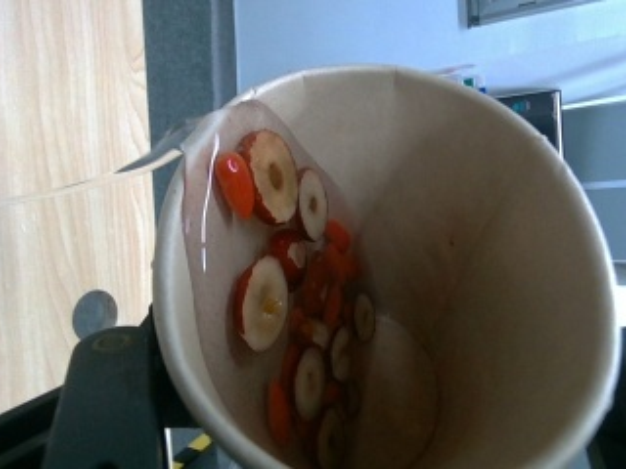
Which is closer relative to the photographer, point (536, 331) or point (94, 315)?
point (536, 331)

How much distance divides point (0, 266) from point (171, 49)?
125.7 cm

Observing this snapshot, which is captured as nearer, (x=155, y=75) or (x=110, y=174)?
(x=110, y=174)

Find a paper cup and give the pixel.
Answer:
[386,264]

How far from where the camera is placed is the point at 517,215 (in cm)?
8.7

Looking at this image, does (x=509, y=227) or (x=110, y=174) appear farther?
(x=110, y=174)

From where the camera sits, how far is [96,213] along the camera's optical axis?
0.407 metres

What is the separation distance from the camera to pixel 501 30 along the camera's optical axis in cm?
124.6

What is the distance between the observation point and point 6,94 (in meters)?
0.335

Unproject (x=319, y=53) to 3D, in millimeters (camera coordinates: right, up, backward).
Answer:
(25, 629, -1473)

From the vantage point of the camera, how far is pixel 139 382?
62 millimetres

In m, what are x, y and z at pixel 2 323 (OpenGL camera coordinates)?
(-0.237, -0.068, -0.327)

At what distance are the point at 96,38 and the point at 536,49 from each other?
1.224 metres

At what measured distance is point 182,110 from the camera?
1431 mm

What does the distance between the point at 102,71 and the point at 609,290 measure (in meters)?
0.469

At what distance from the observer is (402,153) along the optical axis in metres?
0.104

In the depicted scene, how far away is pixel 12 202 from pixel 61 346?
0.128m

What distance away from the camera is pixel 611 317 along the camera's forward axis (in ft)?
0.212
